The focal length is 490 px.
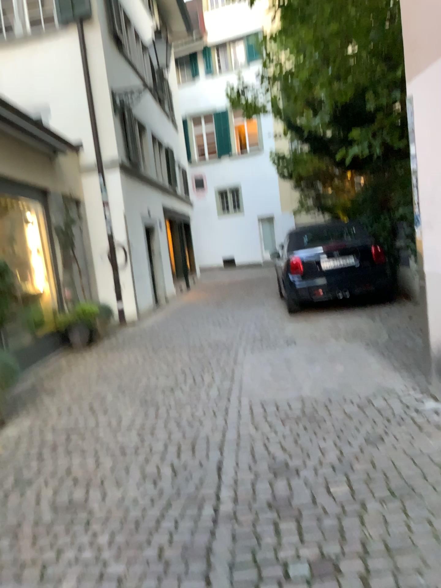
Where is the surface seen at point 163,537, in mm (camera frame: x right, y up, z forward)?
(-252, -1116, 2193)

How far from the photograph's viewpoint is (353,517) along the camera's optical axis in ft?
7.10

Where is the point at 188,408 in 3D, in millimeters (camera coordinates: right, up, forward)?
(-245, -956, 3869)

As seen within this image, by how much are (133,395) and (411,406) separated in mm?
2288

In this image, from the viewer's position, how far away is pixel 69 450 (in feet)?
10.7

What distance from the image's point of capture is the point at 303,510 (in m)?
2.28

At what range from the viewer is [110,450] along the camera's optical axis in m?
3.20

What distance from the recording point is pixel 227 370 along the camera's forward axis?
4.89m

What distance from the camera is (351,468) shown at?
2.59 m

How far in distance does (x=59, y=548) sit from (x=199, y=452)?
1061 millimetres

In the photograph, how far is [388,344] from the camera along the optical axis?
4.97 m

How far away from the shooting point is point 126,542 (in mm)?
2182

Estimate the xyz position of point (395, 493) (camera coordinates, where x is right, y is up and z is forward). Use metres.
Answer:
(0.82, -0.97, 2.30)

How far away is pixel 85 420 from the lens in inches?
149

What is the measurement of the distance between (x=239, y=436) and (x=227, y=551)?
119cm

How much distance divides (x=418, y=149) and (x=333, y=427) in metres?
1.90

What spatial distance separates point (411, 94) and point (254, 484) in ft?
8.69
